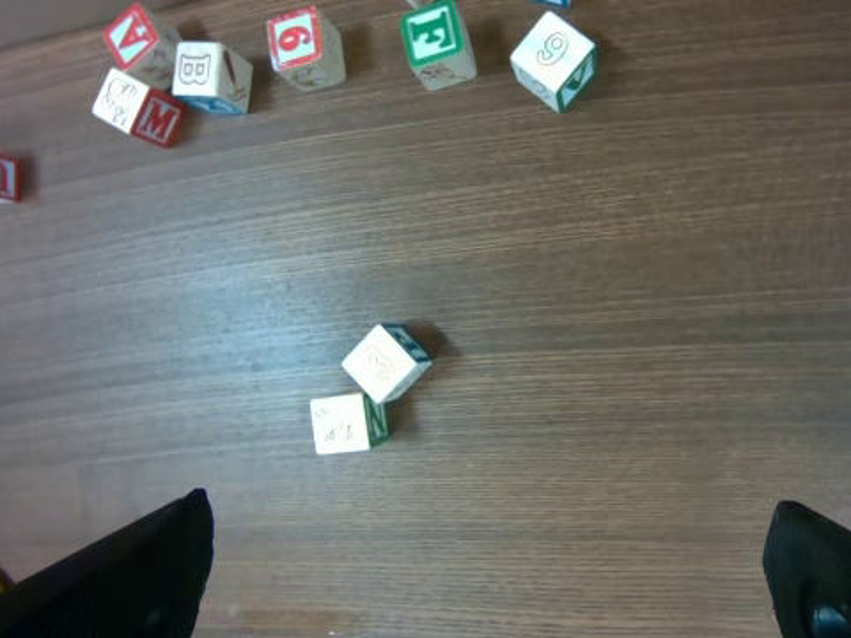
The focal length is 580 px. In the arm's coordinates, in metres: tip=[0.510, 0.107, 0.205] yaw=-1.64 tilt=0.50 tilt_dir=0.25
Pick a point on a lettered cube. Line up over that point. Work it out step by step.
Lettered cube: pixel (307, 54)
Spot straight below the gripper: (561, 401)
Gap right in the image ~ -0.132 m
Gap up in the image ~ 0.184 m
Image right, in the arm's axes = (cos(yaw), sin(yaw)) = (cos(-1.64), sin(-1.64)) = (-0.069, -0.998)
Image up, in the arm's axes = (-sin(yaw), cos(yaw)) = (0.998, -0.069)
Move = gap right * image right + gap up * image up = -0.132 * (-0.069, -0.998) + 0.184 * (0.998, -0.069) = (0.193, 0.119) m
Target = tip + move = (0.510, 0.107) + (0.193, 0.119) = (0.703, 0.226) m
Distance to move = sqrt(0.193**2 + 0.119**2) = 0.227 m
Lined up before the move (within 0.02 m)? 0.227 >= 0.02, so no
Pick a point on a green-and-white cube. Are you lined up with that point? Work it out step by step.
Green-and-white cube: pixel (433, 29)
Spot straight below the gripper: (561, 401)
Gap right in the image ~ -0.062 m
Gap up in the image ~ 0.190 m
Image right, in the arm's axes = (cos(yaw), sin(yaw)) = (cos(-1.64), sin(-1.64)) = (-0.069, -0.998)
Image up, in the arm's axes = (-sin(yaw), cos(yaw)) = (0.998, -0.069)
Move = gap right * image right + gap up * image up = -0.062 * (-0.069, -0.998) + 0.190 * (0.998, -0.069) = (0.194, 0.049) m
Target = tip + move = (0.510, 0.107) + (0.194, 0.049) = (0.704, 0.156) m
Distance to move = sqrt(0.194**2 + 0.049**2) = 0.200 m
Lined up (within 0.02 m)? 0.200 >= 0.02, so no
